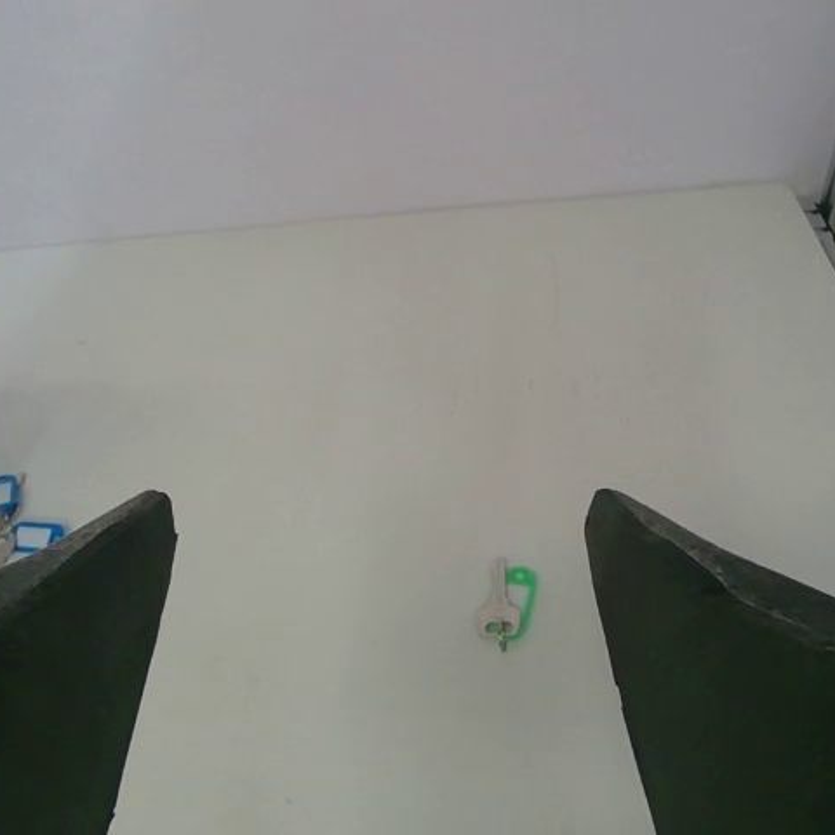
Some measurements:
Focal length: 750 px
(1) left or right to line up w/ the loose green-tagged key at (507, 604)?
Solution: right
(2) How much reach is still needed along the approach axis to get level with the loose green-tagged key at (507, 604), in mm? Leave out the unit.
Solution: 108
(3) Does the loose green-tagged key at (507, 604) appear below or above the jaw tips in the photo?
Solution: below
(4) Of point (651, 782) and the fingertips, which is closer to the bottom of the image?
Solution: point (651, 782)
